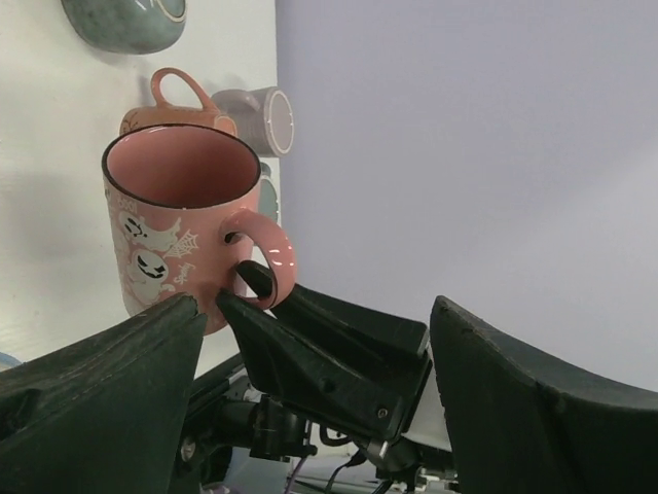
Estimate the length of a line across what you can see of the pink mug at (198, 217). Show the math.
True size: about 12.7 cm
Edge pixels: (182, 124), (218, 330)
Size in the image = sqrt((218 - 182)^2 + (330 - 124)^2) = 209 px
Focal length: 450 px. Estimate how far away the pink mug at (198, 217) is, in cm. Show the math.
Depth = focal length * true size / size in the image = 450 * 12.7 / 209 = 27.3 cm
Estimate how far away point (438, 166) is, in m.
0.829
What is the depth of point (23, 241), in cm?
35.7
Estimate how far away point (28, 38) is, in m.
0.360
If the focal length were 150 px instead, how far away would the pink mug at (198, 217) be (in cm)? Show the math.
Depth = focal length * true size / size in the image = 150 * 12.7 / 209 = 9.1 cm
